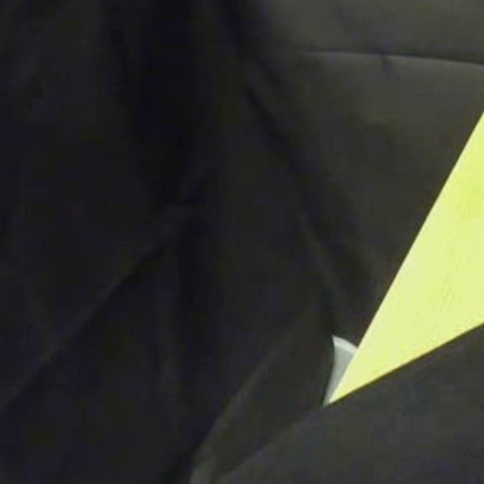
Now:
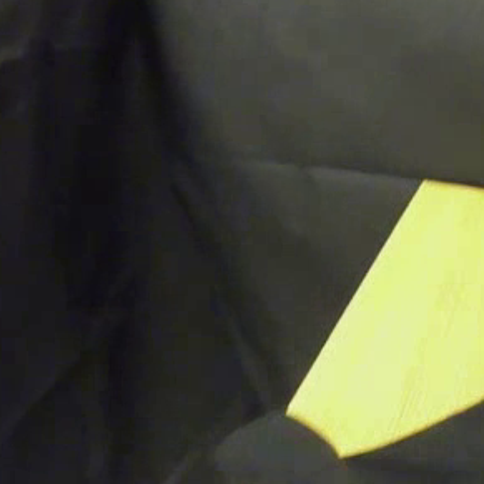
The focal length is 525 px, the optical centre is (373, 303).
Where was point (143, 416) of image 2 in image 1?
[216, 321]
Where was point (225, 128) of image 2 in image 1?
[297, 24]
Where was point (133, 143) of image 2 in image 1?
[202, 41]
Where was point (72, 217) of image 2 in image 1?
[142, 109]
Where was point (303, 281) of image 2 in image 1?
[382, 179]
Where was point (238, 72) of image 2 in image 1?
out of view
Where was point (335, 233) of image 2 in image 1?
[415, 127]
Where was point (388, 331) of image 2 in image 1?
out of view
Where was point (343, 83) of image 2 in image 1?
out of view
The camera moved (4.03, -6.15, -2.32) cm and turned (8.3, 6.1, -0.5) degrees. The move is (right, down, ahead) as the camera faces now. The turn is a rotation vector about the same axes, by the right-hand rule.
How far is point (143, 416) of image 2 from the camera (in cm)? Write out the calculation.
Same point in image 1: (216, 321)
Lens distortion: too large to triangulate
Depth by eye ≈ 72.4 cm
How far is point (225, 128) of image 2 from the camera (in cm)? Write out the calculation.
Same point in image 1: (297, 24)
Lens distortion: too large to triangulate
Depth by eye ≈ 69.8 cm
